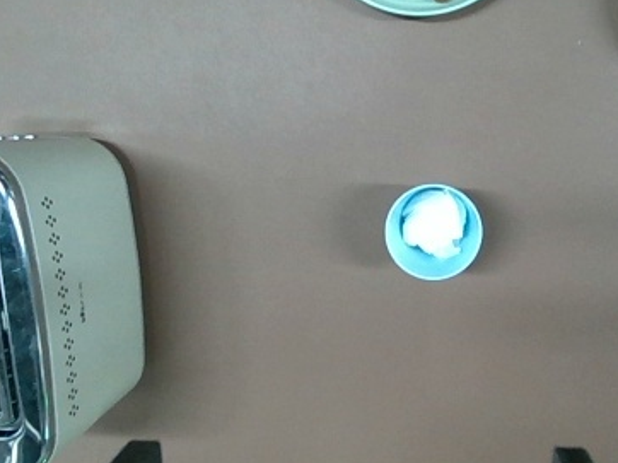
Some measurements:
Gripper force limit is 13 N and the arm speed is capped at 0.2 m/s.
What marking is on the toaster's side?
It has a line of small dark dots in repeating clusters.
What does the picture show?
A view from above of a pale toaster at the left, a small blue cup holding something white, and the edge of a light green dish at the top.
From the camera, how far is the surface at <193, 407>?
670mm
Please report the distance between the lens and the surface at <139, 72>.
625mm
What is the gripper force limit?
13 N
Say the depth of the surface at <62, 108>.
644mm
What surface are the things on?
They are on a plain grey-brown surface.
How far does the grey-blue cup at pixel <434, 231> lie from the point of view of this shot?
565mm
